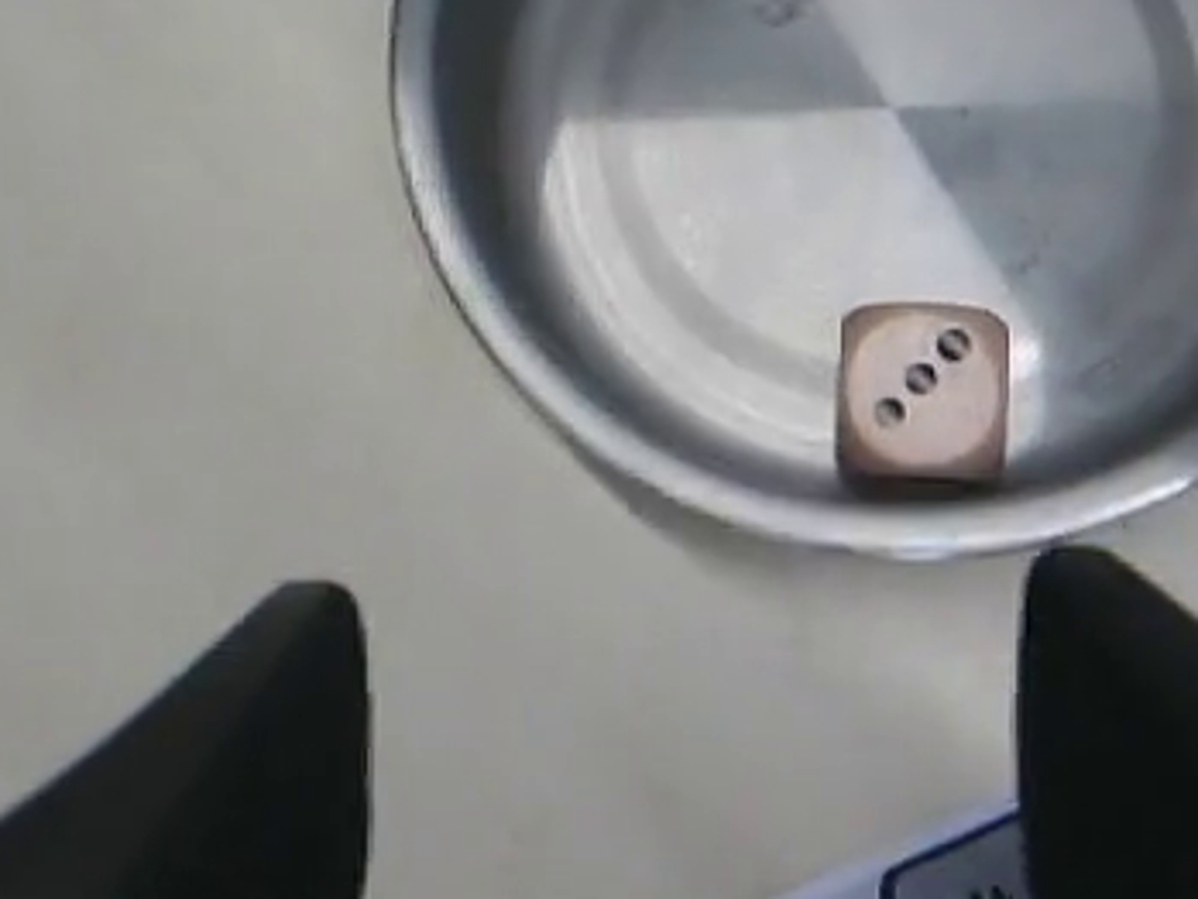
How wide is the die, for grasping purposes, in cm? Use a full sentence.

To grasp the die, the gripper must open about 2.8 cm.

Where along the depth axis is the die, counting from the camera, in cm? Use a full sentence.

The distance between the lens and the die is 28.9 cm.

